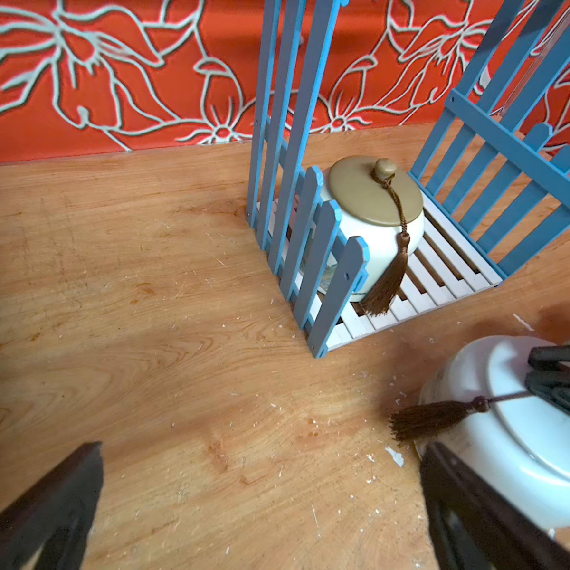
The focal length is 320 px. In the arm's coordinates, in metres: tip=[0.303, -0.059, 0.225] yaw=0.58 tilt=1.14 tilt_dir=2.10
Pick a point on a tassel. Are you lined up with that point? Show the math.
Tassel: at (415, 422)
Going straight down, the gripper lands at: (228, 510)
Gap right in the picture ≈ 0.152 m
Gap up in the picture ≈ 0.056 m
Picture right, in the arm's axes = (cos(yaw), sin(yaw)) = (cos(0.58), sin(0.58)) = (0.836, 0.548)
Picture up, in the arm's axes = (-sin(yaw), cos(yaw)) = (-0.548, 0.836)
Move = gap right * picture right + gap up * picture up = 0.152 * (0.836, 0.548) + 0.056 * (-0.548, 0.836) = (0.096, 0.130) m
Target = tip + move = (0.303, -0.059) + (0.096, 0.130) = (0.399, 0.071) m
Distance to move = sqrt(0.096^2 + 0.130^2) = 0.162 m
Lined up (within 0.02 m)? 0.162 >= 0.02, so no
